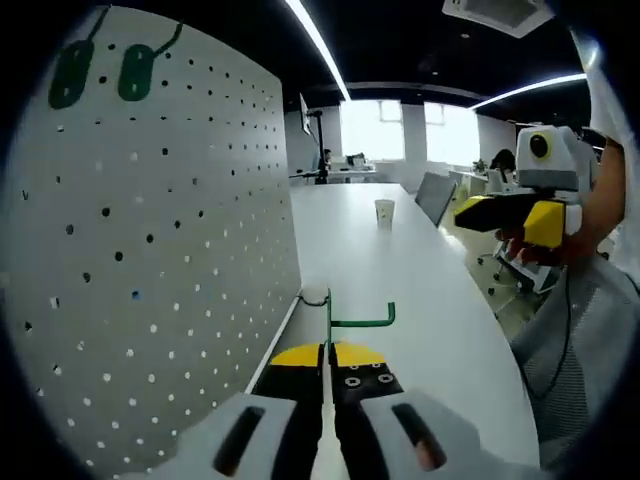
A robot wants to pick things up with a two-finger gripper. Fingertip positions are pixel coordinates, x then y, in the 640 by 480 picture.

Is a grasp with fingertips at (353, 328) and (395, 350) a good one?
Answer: Yes

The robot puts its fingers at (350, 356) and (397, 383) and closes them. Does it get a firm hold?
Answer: No

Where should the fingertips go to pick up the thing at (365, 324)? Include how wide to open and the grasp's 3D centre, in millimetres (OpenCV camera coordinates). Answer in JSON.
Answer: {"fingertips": [[357, 314], [378, 364]], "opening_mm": 54, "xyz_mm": [33, 70, 146]}

